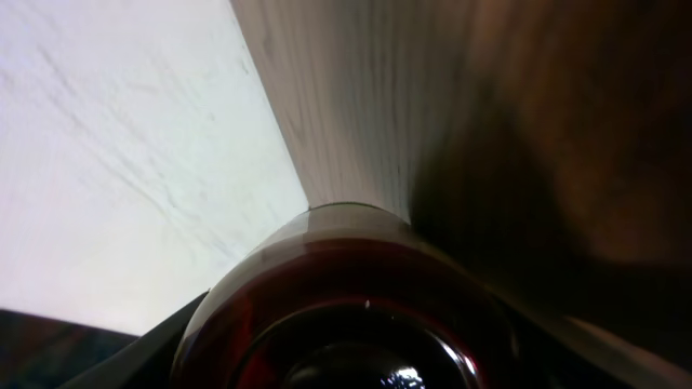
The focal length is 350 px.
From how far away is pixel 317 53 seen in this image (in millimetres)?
137

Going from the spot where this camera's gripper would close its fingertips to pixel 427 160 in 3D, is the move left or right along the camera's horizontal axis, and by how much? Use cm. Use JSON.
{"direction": "right", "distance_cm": 2.3}

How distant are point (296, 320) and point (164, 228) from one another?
1.374ft

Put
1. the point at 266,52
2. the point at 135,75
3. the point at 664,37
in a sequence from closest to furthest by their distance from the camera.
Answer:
1. the point at 664,37
2. the point at 266,52
3. the point at 135,75

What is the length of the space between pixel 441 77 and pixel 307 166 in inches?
10.56

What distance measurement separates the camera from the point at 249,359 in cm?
6.2

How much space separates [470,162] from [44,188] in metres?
0.37

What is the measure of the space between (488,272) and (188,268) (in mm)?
512

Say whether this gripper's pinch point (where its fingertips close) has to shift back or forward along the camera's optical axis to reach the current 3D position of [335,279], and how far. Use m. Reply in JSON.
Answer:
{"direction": "back", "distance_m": 0.031}

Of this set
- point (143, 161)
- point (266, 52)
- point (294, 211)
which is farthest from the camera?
point (294, 211)

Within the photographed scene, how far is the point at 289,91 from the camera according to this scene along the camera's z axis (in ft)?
0.75

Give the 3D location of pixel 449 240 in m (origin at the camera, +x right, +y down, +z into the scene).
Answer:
(0.032, 0.014, 0.106)

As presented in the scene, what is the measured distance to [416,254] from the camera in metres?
0.07

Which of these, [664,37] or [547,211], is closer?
[664,37]

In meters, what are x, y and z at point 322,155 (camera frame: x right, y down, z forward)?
(-0.013, -0.025, 0.232)

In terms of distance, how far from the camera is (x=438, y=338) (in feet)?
0.21

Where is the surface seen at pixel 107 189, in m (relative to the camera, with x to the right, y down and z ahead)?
(-0.229, -0.003, 0.339)

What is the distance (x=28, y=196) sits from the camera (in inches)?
11.83

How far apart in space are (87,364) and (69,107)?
58.45 inches

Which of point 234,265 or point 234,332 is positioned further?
point 234,265

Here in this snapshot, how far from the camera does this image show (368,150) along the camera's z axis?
136 millimetres

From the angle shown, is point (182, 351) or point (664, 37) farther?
point (182, 351)

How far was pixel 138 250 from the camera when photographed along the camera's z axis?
43.2cm

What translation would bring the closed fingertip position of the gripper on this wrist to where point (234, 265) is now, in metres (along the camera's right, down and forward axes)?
(-0.181, 0.086, 0.489)

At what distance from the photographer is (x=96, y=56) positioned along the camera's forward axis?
0.24 metres

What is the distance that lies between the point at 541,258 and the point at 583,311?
12mm

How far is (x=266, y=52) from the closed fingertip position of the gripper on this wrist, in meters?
0.19
